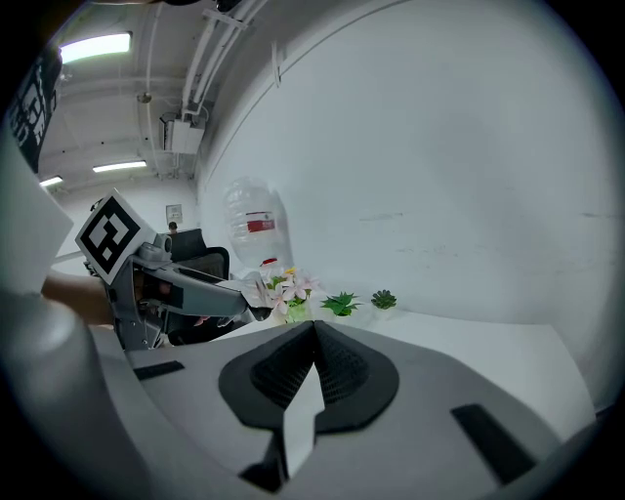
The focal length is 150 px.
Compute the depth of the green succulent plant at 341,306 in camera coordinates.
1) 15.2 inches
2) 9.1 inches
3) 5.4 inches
1
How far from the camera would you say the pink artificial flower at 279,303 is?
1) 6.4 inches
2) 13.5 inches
2
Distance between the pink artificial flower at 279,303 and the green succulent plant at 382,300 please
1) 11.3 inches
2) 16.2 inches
1
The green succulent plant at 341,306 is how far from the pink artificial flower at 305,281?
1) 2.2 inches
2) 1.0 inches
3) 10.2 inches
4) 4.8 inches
4
